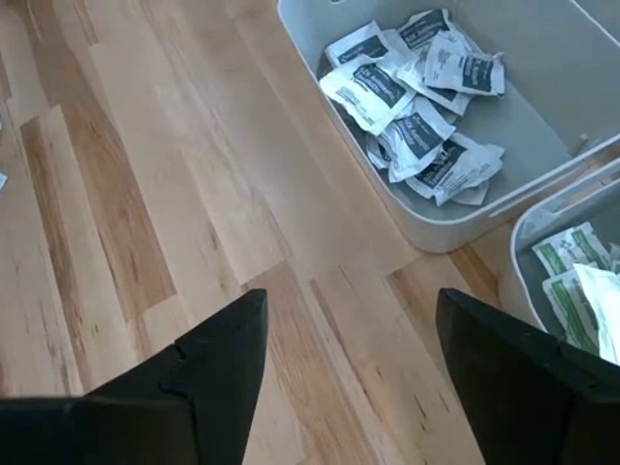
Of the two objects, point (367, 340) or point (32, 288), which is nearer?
point (367, 340)

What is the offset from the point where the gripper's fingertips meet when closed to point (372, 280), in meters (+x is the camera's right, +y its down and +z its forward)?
(0.029, 0.014, 0.170)

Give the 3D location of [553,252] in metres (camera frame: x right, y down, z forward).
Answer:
(0.135, 0.011, 0.229)

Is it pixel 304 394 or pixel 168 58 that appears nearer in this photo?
pixel 304 394

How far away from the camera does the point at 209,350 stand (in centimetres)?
7.1

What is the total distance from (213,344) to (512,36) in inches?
11.64

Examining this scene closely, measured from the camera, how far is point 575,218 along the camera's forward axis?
23.3 cm

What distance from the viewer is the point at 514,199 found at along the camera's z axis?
0.201 metres

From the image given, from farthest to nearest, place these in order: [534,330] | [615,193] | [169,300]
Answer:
1. [169,300]
2. [615,193]
3. [534,330]

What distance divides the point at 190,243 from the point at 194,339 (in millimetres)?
250

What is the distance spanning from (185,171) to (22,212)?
0.151 m

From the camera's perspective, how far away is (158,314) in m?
0.303

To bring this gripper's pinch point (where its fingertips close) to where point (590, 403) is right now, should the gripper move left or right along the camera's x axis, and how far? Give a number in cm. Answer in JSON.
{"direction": "right", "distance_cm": 2.4}

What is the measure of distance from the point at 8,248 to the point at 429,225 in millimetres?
343

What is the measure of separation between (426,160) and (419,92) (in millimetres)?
50

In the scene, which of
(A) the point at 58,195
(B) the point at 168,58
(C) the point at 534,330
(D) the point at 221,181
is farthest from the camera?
(B) the point at 168,58

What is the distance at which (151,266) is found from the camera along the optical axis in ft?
1.039

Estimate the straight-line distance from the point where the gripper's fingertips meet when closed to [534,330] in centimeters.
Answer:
4.2

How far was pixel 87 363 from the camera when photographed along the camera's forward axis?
0.991ft

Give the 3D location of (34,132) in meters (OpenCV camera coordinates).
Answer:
(-0.255, -0.093, 0.389)

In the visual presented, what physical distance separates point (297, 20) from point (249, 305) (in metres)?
0.248

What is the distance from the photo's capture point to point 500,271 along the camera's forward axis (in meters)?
0.262

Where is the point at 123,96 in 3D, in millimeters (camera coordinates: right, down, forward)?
(-169, -124, 381)

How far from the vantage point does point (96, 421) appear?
3.8 cm

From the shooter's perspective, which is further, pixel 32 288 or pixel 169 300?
pixel 32 288

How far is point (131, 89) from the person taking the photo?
382 mm

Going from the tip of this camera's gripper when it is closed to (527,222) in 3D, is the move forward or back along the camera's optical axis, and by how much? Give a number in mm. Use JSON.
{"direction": "forward", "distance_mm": 89}
